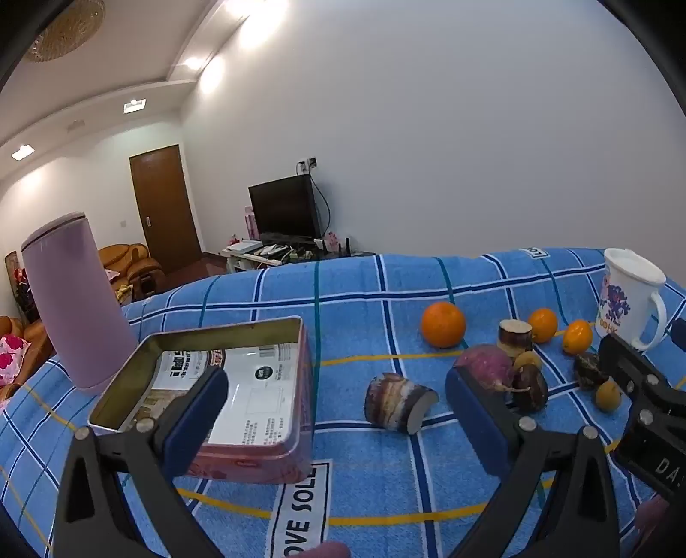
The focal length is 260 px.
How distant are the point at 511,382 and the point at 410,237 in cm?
132.2

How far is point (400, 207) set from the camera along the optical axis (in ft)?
4.461

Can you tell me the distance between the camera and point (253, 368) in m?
0.259

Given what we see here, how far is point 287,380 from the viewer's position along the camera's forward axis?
24.3 cm

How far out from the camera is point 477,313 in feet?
0.880

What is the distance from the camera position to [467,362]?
171 mm

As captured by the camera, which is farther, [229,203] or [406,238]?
[229,203]

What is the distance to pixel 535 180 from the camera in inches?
31.64

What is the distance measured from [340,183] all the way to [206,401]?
5.475 feet

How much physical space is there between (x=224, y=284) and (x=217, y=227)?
3.397 m

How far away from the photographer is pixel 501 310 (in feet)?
0.863

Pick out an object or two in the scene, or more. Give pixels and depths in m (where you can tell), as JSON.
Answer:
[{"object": "pink cylindrical container", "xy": [73, 301]}, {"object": "purple radish", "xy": [485, 368], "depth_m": 0.159}, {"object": "open pink tin", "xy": [266, 407], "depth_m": 0.211}]

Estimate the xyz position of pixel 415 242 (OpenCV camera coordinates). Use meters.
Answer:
(0.436, -0.283, 1.382)

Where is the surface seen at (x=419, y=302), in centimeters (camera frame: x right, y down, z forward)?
(9.5, 1.0, 28.8)

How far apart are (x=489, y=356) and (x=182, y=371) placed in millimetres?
308

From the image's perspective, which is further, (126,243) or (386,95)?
(126,243)

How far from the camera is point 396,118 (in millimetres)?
1129
